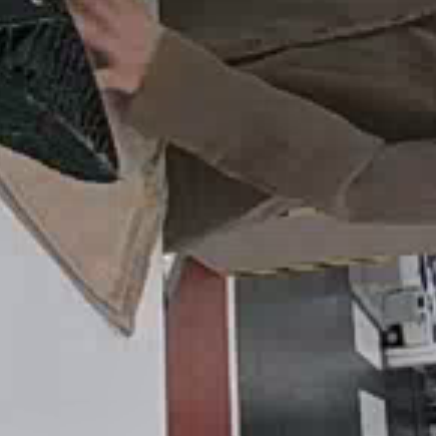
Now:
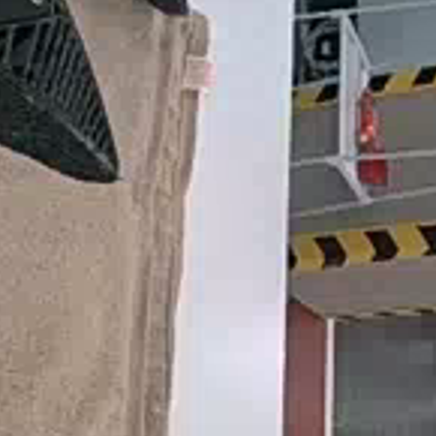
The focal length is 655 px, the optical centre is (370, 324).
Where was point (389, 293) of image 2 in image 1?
[287, 249]
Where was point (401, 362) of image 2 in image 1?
[305, 316]
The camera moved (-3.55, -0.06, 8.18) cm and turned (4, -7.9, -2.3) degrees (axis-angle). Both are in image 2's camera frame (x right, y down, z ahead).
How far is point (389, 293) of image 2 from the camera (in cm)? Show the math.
In image 1: (287, 249)
Lens distortion: small
Without the rotation = (287, 249) rotated by (-4, 7.9, 2.3) degrees = (380, 294)
Parallax in x = 380 - 389 = -9 px, too small to triangulate
Estimated depth ~ 270.1 cm
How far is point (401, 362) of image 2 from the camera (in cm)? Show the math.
In image 1: (305, 316)
Lens distortion: small
Without the rotation = (305, 316) rotated by (-4, 7.9, 2.3) degrees = (395, 361)
Parallax in x = 395 - 401 = -6 px, too small to triangulate
Estimated depth ~ 475.3 cm
